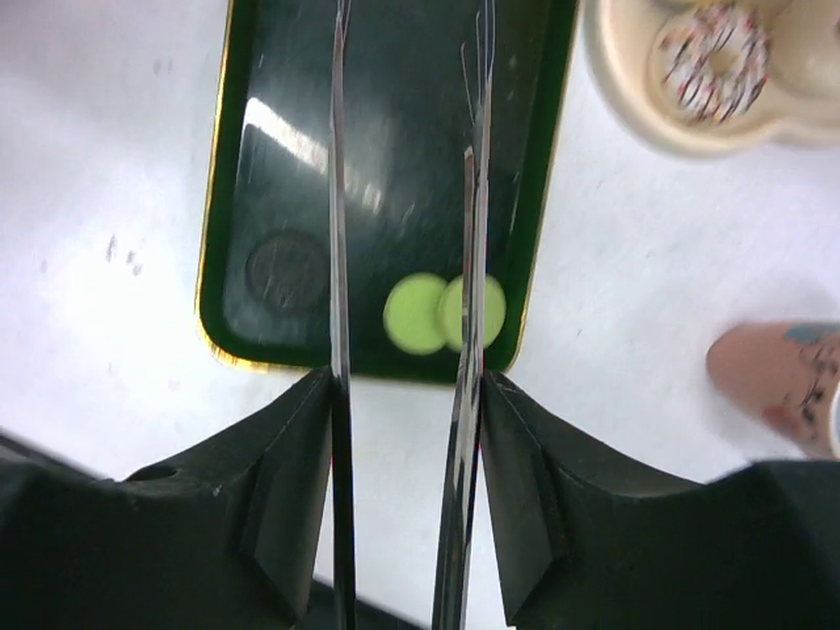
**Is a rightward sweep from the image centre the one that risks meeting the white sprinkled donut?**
yes

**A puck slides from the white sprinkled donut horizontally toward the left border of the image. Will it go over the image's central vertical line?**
yes

